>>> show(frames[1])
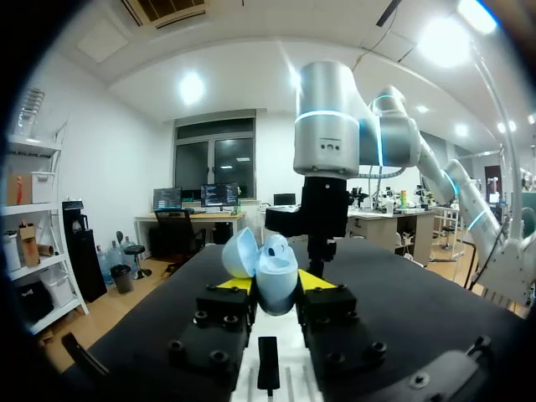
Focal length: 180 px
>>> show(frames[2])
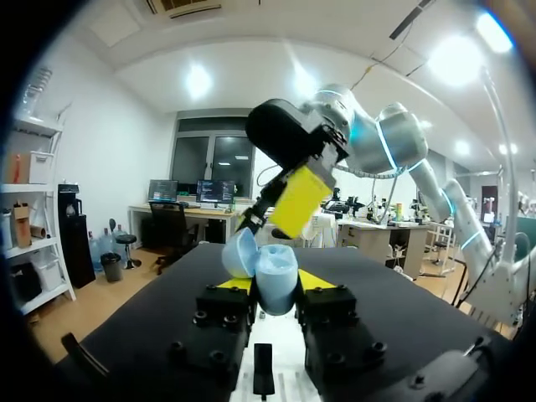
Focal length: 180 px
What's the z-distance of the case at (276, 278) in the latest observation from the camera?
I'd estimate 0.3 ft.

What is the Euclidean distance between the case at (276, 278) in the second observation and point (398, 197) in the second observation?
Close to 11.9 ft.

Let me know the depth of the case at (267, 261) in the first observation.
Maybe 0.3 ft.

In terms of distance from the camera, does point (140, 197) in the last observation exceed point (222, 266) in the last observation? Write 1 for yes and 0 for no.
1

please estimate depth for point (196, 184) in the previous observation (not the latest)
It's 9.6 ft away.

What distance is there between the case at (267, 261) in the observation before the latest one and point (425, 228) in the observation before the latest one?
Roughly 7.3 ft.

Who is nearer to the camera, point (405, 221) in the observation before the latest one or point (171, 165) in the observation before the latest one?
Point (405, 221) in the observation before the latest one is in front.

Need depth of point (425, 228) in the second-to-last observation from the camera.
Roughly 4.8 ft from the viewpoint.

